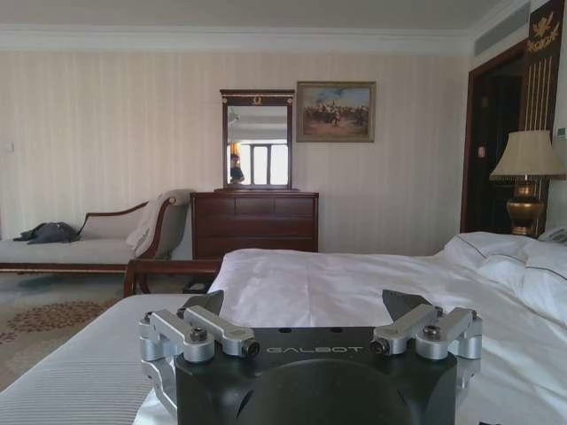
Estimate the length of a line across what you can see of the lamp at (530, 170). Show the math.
Actual size ≈ 59.0 cm
Edges: (510, 215), (548, 131)
Size in pixels = √((548 − 510)² + (215 − 131)²) = 92 px
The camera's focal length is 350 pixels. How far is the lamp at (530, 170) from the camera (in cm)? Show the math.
Distance = focal length × actual size ÷ size in pixels = 350 × 59.0 ÷ 92 = 224.5 cm
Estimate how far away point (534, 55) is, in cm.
257.0
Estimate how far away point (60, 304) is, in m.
2.724
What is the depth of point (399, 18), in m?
3.214
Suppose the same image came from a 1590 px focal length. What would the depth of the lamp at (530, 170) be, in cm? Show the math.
Distance = focal length × actual size ÷ size in pixels = 1590 × 59.0 ÷ 92 = 1019.7 cm
